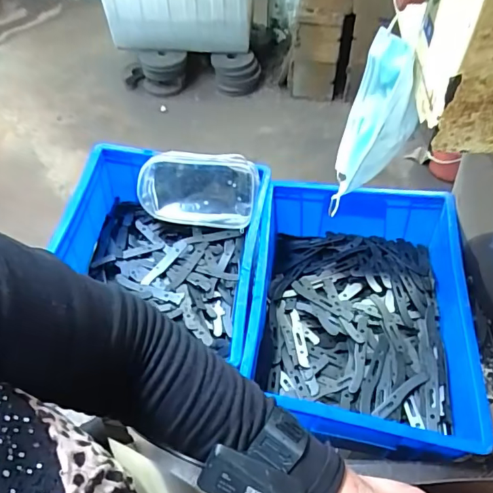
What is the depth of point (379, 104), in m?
0.46
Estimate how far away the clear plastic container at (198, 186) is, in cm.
78.0
